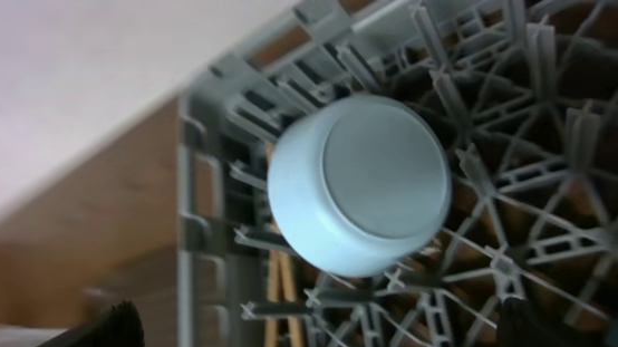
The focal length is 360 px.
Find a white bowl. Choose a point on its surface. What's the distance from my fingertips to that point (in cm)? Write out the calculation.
Where the fingertips would meet: at (310, 332), depth ≈ 9.5 cm
White bowl: at (360, 174), depth ≈ 20.1 cm
Ahead = object depth - fingertip depth = 20.1 - 9.5 = 10.6 cm
Right of the fingertips ≈ 2.8 cm
Down from the fingertips ≈ -4.8 cm
Total distance = √(ahead² + right² + down²) = √(10.6² + 2.8² + (-4.8)²) = 12.0 cm
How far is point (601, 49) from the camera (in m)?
0.23
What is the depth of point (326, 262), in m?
0.22
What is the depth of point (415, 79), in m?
0.30
